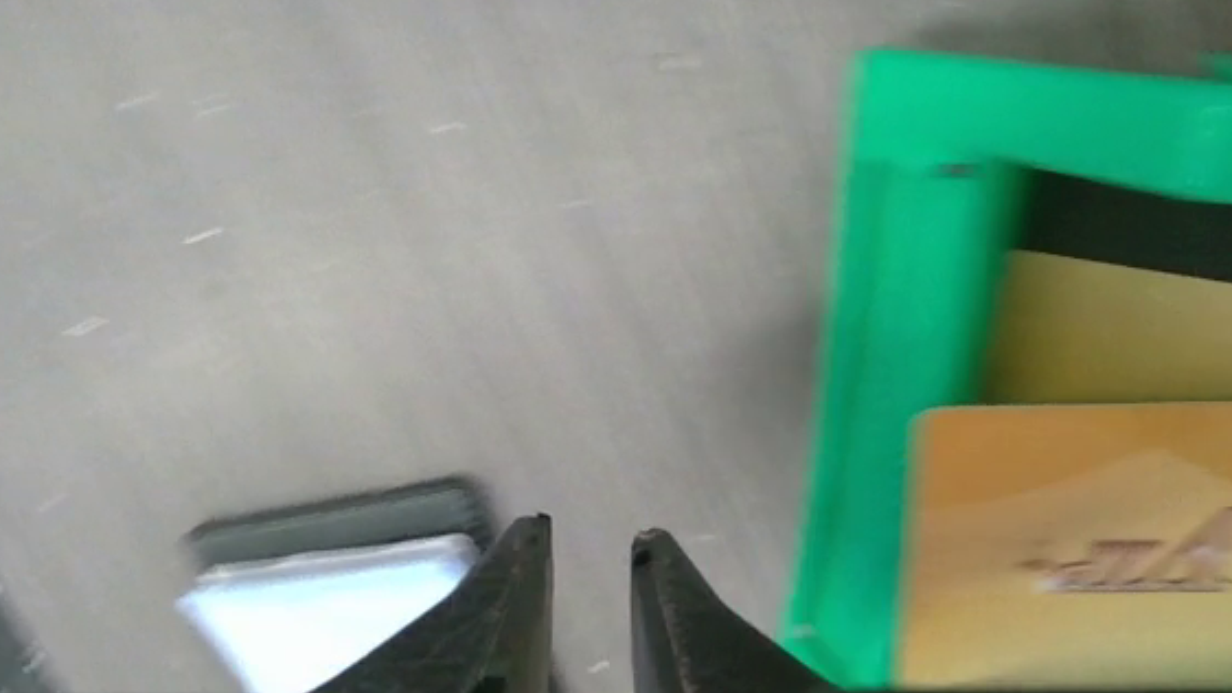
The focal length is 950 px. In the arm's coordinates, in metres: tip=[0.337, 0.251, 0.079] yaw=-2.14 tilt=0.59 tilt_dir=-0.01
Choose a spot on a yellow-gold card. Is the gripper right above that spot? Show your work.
Yellow-gold card: pixel (1222, 544)
Spot straight below the gripper: (690, 408)
Error right in the image ≈ 0.094 m
Error up in the image ≈ 0.001 m
Image right, in the arm's axes = (cos(yaw), sin(yaw)) = (cos(-2.14), sin(-2.14)) = (-0.539, -0.842)
Image up, in the arm's axes = (-sin(yaw), cos(yaw)) = (0.842, -0.539)
Move = error right × image right + error up × image up = 0.094 × (-0.539, -0.842) + 0.001 × (0.842, -0.539) = (-0.050, -0.080) m
Target = tip + move = (0.337, 0.251) + (-0.050, -0.080) = (0.287, 0.171) m
Length of the move = √((-0.050)² + (-0.080)²) = 0.094 m
Lined up (within 0.02 m)? 0.094 ≥ 0.02, so no
